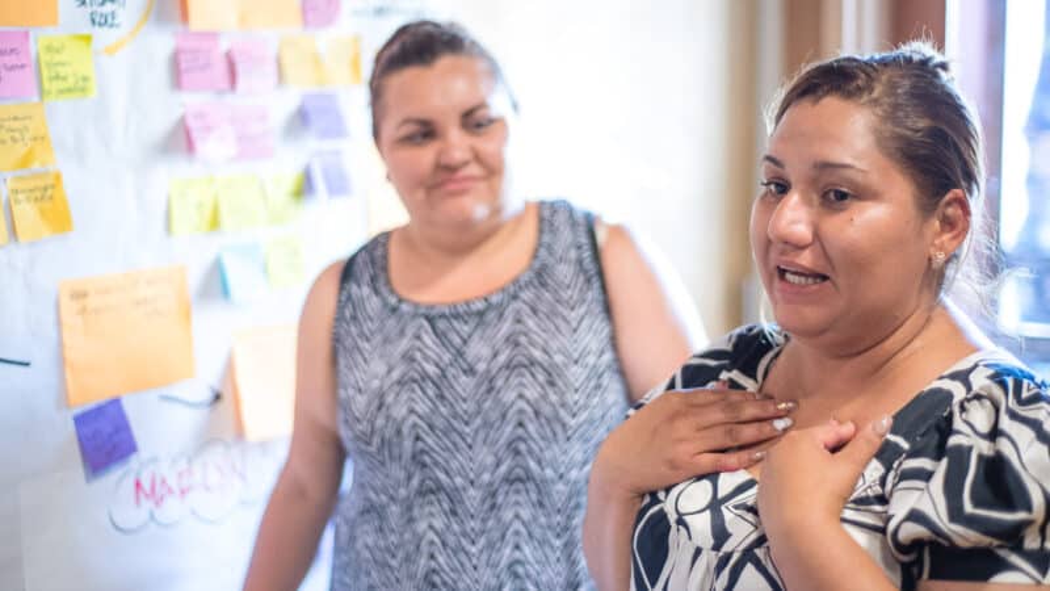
> Is the yellow sticky note at (x=125, y=332)'s width under 0.086 m?
no
> Is the purple sticky note at (x=104, y=435)'s width under 0.06 m?
no
> Is the green sticky note at (x=66, y=67)'s width under 0.04 m?
no
> What's the distance to the purple sticky note at (x=104, y=435) from the camera position?
approx. 2.09 m
> Guess how far the green sticky note at (x=66, y=67) is from the lens.
approx. 2.04 m
